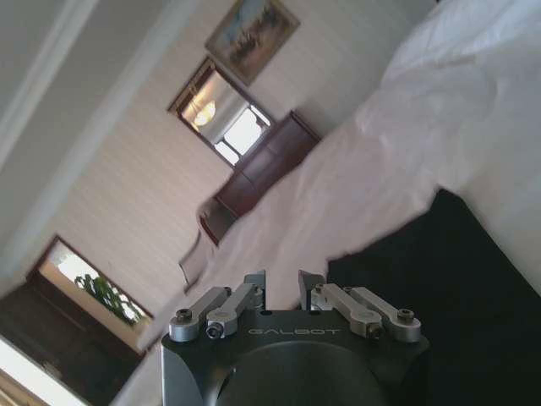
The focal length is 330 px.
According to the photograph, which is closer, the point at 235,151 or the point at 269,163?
the point at 269,163

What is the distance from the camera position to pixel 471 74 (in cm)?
57.5

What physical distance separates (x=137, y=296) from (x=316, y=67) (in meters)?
3.55

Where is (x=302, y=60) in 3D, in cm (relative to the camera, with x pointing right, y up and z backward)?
(35.2, 143.4, -325.9)

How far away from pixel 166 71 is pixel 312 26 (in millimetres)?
1562

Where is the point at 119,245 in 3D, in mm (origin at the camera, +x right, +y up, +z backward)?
(-1856, -506, -4173)

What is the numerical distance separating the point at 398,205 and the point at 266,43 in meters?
3.25

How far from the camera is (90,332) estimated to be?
14.670 ft

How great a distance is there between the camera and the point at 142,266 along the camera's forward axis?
4217 mm

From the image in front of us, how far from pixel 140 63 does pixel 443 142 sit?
144.06 inches

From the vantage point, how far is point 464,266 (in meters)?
0.26

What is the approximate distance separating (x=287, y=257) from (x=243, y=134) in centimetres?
307.1

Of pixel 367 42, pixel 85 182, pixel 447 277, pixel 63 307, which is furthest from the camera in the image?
pixel 63 307

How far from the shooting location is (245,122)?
11.497ft

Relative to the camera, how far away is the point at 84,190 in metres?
4.02

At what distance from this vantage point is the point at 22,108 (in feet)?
8.96

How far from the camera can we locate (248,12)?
3.19 meters

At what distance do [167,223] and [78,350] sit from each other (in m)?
2.08

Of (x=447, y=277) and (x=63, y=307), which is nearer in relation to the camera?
(x=447, y=277)

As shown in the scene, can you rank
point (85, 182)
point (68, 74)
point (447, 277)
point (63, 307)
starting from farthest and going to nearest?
point (63, 307)
point (85, 182)
point (68, 74)
point (447, 277)

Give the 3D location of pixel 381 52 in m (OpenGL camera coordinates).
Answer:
(1.096, 1.464, -3.133)

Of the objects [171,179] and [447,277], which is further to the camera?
[171,179]

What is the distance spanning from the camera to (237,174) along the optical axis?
322.6 centimetres
